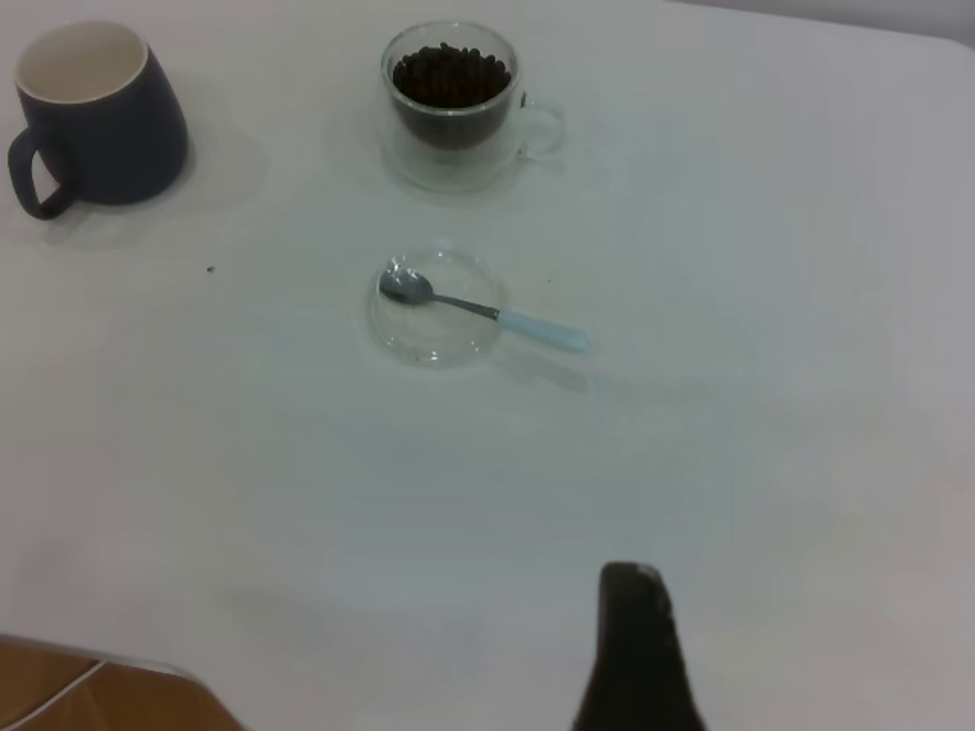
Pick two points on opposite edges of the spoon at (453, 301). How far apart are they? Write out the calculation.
True size ≈ 13.6 cm
Opposite edges: (380, 277), (588, 347)
Size in pixels = sqrt((588 - 380)^2 + (347 - 277)^2) = 219 px
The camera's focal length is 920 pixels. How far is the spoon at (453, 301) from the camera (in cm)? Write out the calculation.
Depth = focal length * true size / size in pixels = 920 * 13.6 / 219 = 57.1 cm
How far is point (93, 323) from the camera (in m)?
0.563
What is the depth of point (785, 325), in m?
0.570
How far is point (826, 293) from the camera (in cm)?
58.3
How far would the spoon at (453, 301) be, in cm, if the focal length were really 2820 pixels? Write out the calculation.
Depth = focal length * true size / size in pixels = 2820 * 13.6 / 219 = 175.1 cm
